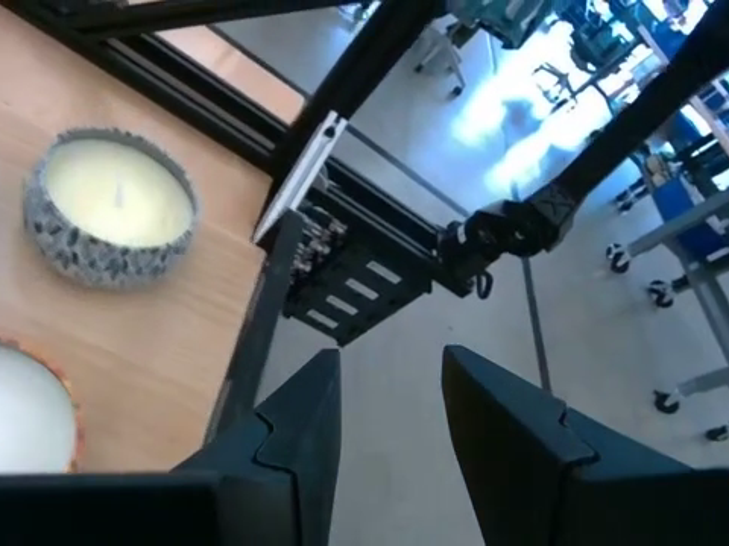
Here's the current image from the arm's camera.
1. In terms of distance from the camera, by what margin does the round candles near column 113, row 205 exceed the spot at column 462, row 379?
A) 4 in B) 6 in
A)
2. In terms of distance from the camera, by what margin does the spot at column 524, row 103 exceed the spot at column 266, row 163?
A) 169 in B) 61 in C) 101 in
A)
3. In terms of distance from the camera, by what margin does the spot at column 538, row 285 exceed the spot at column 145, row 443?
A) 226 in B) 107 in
B)
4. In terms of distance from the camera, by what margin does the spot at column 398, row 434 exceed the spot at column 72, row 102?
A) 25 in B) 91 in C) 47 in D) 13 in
C)
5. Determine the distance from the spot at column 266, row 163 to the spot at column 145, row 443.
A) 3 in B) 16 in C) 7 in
B)
